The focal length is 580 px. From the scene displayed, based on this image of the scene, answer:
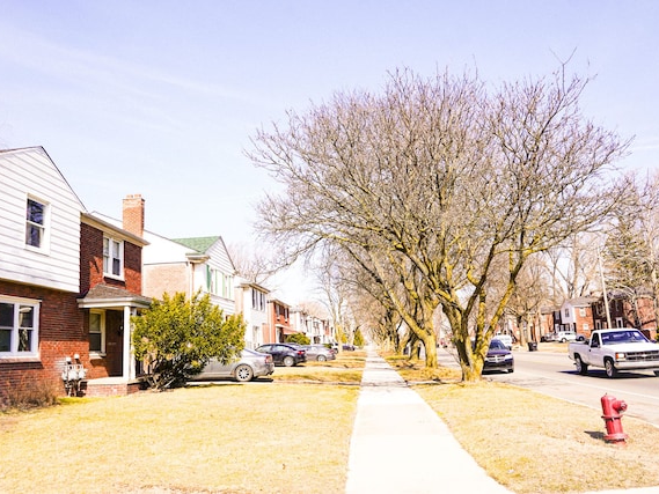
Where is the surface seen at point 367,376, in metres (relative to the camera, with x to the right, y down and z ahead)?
(1.66, 5.64, 25.22)

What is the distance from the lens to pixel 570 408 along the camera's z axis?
1190 cm

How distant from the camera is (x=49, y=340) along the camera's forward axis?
15.8m

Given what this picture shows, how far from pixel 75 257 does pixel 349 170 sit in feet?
28.3

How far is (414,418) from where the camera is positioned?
1170cm

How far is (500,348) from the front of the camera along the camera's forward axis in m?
26.8

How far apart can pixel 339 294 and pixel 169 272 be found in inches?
1317

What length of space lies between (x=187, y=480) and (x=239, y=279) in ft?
121

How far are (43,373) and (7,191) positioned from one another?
4911mm

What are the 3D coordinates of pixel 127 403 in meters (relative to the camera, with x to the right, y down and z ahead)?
(-5.05, 3.91, 14.42)

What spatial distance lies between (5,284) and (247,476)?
10139mm

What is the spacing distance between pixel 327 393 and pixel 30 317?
837cm

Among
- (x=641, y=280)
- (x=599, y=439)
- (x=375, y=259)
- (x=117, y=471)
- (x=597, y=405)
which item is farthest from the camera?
(x=641, y=280)

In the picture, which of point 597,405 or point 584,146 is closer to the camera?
point 597,405

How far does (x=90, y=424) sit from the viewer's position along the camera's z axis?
10.9 metres

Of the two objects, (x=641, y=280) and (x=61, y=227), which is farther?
(x=641, y=280)

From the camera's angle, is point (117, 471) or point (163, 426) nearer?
point (117, 471)

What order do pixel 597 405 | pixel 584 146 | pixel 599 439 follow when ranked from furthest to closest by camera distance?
pixel 584 146 > pixel 597 405 > pixel 599 439

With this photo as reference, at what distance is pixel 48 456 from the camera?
8082mm

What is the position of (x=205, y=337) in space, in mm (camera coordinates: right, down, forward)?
(-3884, 2829, 18077)

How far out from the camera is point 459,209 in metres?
17.3

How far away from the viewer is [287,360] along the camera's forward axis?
34.4m

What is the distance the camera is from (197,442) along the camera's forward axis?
8.94 meters
